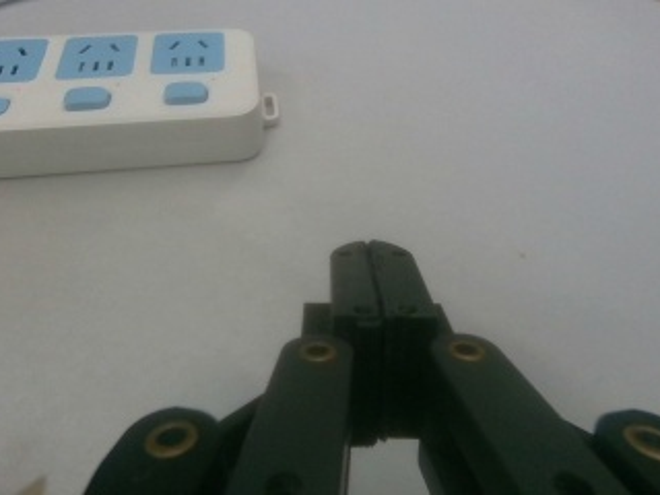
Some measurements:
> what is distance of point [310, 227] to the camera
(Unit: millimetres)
197
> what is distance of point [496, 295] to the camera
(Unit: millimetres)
181
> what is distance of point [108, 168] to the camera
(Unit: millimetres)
206
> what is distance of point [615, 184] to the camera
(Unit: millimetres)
220
